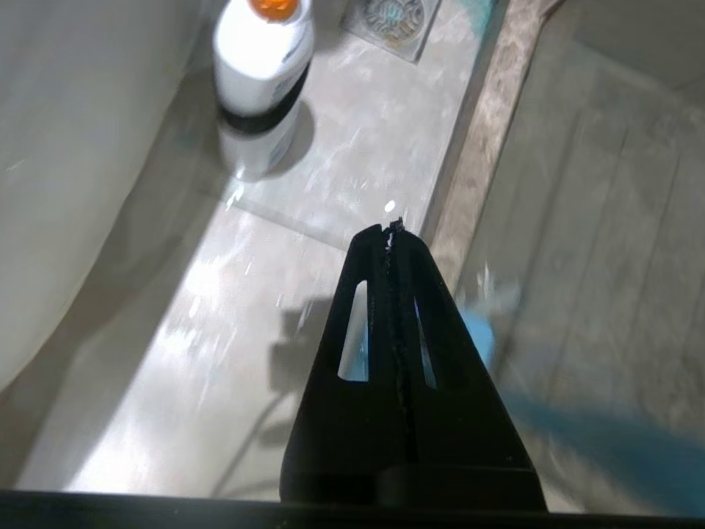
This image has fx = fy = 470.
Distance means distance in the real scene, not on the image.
<question>What distance separates the spot at pixel <227, 181> from the spot at pixel <298, 159>?</question>
<answer>8.4 cm</answer>
<question>What distance separates the spot at pixel <696, 137> from the spot at pixel <178, 26>?</question>
<answer>64.3 cm</answer>
<question>What distance separates the spot at pixel <595, 226> from the spot at pixel <408, 142>?</question>
<answer>24.2 cm</answer>
<question>At what distance from the camera does the spot at pixel <298, 159> appear?</question>
<answer>53.6 cm</answer>
